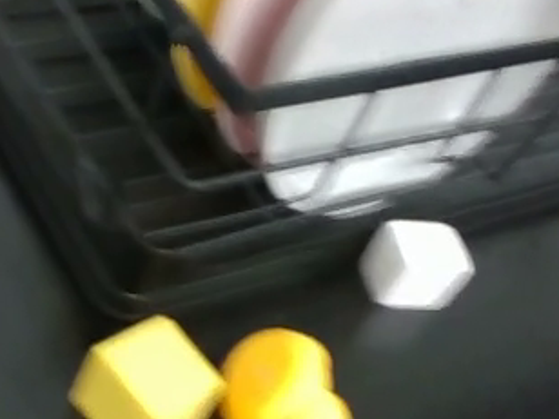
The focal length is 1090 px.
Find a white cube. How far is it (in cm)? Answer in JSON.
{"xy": [416, 263], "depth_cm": 51.6}
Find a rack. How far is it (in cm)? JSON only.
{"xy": [120, 193], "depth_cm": 49.8}
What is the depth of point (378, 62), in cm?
49.8
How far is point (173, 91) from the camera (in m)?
0.556
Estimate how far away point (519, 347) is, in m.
0.552
